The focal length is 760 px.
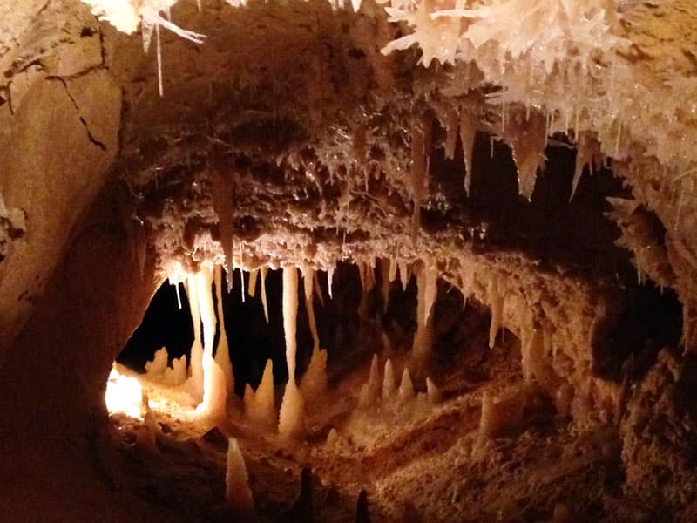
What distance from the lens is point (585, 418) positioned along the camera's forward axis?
17.3ft

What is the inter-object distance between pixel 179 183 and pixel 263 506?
6.56ft

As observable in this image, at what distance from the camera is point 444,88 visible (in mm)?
3256

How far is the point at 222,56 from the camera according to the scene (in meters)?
3.14

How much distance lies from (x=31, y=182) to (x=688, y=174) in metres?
2.53

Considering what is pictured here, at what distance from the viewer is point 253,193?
4.33 metres

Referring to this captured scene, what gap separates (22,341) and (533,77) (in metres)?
2.40

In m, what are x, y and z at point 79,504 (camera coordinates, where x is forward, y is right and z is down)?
(3.42, -1.21, 1.09)

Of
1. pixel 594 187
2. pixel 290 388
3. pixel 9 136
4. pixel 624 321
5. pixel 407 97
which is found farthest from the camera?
pixel 290 388

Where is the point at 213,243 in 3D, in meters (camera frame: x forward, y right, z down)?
(4.91, -0.88, -0.12)

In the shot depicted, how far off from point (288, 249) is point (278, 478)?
1.60 m

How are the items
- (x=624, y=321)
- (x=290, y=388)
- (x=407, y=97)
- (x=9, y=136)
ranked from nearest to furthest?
(x=9, y=136) < (x=407, y=97) < (x=624, y=321) < (x=290, y=388)

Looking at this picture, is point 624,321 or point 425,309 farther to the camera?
point 425,309

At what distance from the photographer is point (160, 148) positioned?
3.65m

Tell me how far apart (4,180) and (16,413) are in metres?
1.06

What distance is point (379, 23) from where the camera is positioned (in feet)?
9.23

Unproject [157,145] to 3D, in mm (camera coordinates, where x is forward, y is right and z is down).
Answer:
(3613, -909, -553)

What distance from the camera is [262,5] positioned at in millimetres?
2824

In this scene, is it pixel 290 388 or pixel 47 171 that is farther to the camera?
pixel 290 388

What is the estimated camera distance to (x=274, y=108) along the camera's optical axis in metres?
3.52

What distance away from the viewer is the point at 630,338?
4.98 metres

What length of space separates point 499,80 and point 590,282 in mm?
2383

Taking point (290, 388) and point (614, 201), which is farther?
point (290, 388)
